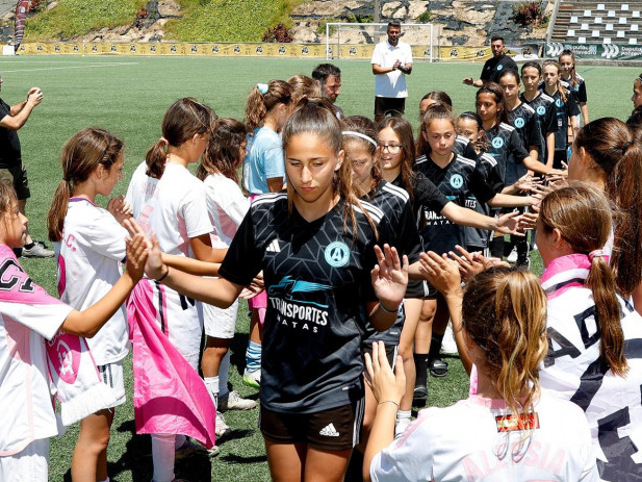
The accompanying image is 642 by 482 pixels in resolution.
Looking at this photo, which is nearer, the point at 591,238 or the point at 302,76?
the point at 591,238

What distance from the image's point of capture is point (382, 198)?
3933 millimetres

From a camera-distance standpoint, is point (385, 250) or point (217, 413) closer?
point (385, 250)

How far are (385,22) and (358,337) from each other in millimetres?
52690

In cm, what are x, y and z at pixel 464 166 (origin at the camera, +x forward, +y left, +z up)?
(590, -111, 58)

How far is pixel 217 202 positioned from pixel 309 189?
2.24m

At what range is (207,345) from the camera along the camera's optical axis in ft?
17.9

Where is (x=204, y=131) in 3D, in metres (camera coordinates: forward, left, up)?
(4.63, 0.71, 0.66)

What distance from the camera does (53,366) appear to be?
3609mm

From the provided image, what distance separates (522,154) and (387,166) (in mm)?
4139

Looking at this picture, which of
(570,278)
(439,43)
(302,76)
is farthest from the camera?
(439,43)

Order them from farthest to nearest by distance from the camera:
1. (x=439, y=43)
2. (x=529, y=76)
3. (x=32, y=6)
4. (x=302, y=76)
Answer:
(x=32, y=6) → (x=439, y=43) → (x=529, y=76) → (x=302, y=76)

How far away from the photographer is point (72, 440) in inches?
203

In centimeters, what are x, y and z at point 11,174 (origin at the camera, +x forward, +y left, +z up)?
(1003, 408, 88)

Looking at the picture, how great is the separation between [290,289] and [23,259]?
685 cm

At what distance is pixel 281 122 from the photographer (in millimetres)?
6266

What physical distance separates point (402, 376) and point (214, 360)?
291cm

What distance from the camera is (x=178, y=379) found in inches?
170

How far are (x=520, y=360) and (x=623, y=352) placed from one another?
2.08 ft

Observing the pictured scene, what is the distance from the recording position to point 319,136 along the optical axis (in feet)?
10.8

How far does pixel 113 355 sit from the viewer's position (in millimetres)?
4125

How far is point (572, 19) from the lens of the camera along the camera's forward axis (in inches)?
1873
